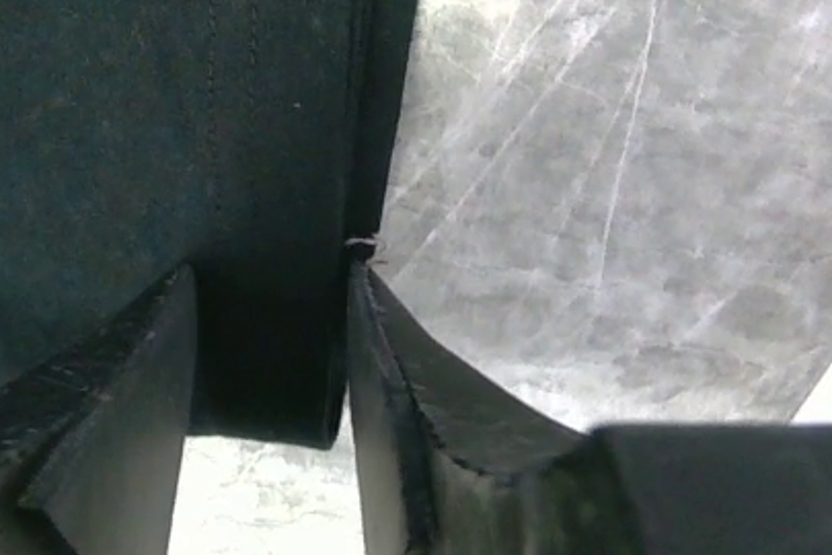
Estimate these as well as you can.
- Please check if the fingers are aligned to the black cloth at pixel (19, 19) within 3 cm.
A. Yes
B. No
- B.
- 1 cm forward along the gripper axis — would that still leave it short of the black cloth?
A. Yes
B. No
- A.
